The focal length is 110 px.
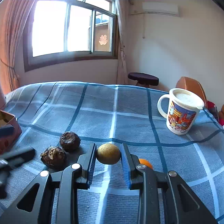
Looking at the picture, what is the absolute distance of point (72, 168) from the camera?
0.070 meters

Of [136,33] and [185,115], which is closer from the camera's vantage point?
[185,115]

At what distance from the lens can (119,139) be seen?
211 mm

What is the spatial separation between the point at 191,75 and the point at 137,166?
7.726 feet

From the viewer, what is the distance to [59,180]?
60mm

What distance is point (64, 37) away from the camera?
1083 mm

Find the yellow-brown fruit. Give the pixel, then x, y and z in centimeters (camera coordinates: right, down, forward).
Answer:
(108, 153), at (-0.3, 4.3, 10.3)

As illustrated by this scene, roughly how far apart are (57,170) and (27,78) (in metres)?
1.207

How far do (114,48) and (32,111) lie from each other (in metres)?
2.179

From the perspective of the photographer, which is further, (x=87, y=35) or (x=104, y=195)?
(x=87, y=35)

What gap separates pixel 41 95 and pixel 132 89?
32.1cm

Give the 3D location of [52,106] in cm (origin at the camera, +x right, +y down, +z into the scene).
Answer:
(-18.8, -2.1, 29.4)

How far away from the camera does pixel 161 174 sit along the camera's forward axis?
6.7cm

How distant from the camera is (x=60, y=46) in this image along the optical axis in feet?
3.716

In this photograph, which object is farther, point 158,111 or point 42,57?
point 42,57

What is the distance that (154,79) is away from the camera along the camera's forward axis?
5.644 ft

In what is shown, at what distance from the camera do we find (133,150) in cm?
19.0

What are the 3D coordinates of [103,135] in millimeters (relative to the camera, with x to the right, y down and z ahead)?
(-19, 49, 219)
